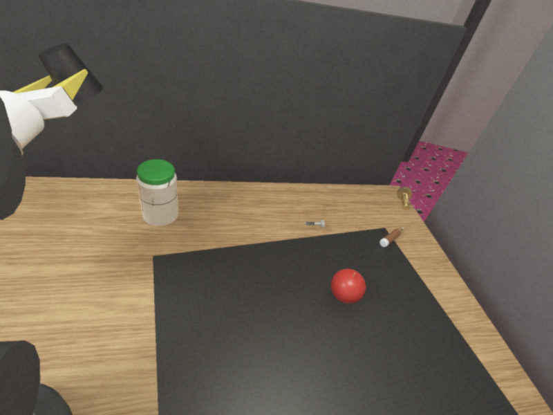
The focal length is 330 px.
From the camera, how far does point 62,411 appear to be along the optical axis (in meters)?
0.405

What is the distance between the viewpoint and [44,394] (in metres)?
0.414

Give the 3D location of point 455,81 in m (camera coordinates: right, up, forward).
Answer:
(1.346, 0.950, 2.451)

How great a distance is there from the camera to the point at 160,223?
2.251 feet

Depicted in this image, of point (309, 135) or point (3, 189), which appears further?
point (309, 135)

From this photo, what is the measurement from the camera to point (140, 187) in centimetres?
63.0

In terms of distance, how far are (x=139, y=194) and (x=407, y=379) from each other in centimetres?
58.8

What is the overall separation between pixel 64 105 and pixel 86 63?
0.274m

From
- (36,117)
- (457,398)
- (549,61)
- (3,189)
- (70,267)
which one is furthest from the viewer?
(549,61)

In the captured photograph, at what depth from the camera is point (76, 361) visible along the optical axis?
48.0 centimetres

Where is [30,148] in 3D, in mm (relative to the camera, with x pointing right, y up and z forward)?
(-571, 137, 756)

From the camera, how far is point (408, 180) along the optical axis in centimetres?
230.1

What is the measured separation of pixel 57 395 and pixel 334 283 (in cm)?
44.4

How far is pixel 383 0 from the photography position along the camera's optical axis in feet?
7.295

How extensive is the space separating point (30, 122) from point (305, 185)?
2.009 ft

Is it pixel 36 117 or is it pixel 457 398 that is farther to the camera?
pixel 457 398

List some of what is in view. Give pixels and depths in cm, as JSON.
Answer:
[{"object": "jar", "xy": [157, 191], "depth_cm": 62.9}, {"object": "bolt", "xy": [404, 196], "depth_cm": 87.5}, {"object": "marker", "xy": [390, 237], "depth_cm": 75.6}, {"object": "cup", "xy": [68, 67], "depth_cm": 50.6}]

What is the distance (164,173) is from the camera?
2.069ft
